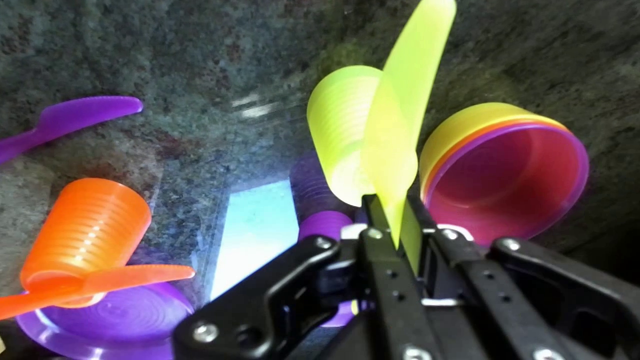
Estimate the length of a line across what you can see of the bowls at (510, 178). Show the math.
Real size ≈ 12.2 cm
Edge pixels: (430, 136), (569, 209)
Apparent size = √((569 - 430)² + (209 - 136)²) = 157 px
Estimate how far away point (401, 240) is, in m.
0.164
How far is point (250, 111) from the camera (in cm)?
28.4
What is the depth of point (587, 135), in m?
0.323
